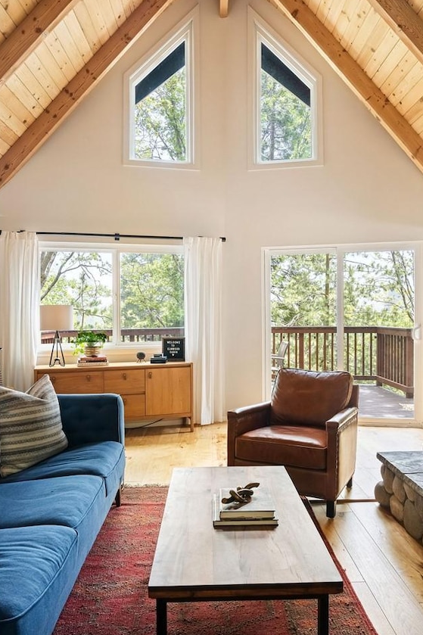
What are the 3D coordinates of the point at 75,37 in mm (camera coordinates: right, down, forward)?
(-1192, -2454, 4092)

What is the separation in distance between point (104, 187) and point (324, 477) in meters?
3.70

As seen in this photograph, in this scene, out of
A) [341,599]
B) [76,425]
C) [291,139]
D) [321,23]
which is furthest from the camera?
[291,139]

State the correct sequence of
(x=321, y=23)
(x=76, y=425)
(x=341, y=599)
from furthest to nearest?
(x=321, y=23)
(x=76, y=425)
(x=341, y=599)

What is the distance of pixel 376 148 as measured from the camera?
4940mm

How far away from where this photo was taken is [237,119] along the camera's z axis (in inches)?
207

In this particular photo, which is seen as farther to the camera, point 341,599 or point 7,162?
point 7,162

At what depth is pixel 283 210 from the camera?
515 centimetres

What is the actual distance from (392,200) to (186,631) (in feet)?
14.7

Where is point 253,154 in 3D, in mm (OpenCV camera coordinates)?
(471, -1834, 5215)

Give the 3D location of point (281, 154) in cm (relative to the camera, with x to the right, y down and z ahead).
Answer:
(80, -186, 527)

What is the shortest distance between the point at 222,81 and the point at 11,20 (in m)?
2.52

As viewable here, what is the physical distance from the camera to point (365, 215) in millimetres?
4987

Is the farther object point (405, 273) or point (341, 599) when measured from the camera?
point (405, 273)

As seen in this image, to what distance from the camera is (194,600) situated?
1.46m

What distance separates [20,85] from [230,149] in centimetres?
223

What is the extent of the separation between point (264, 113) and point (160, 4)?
1.56 m

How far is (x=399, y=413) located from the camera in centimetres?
501

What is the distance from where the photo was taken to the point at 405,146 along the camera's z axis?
4538 millimetres

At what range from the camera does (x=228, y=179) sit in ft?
17.2

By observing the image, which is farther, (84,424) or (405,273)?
(405,273)

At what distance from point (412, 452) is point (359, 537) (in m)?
0.78

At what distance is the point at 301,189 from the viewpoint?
16.8ft
